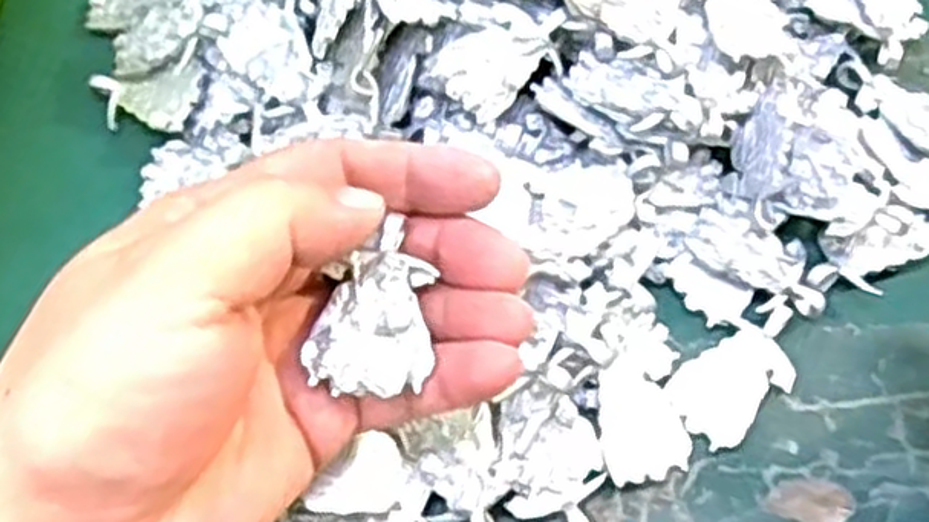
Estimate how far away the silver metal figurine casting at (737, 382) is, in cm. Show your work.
Endpoints: (774, 340), (687, 431)
Physical span ≈ 3.5 cm
Span in the image = √((774 − 687)² + (431 − 340)²) = 126 px
Focal length ≈ 1060 px
Depth = focal length × physical span ÷ span in the image = 1060 × 3.5 ÷ 126 = 29.4 cm
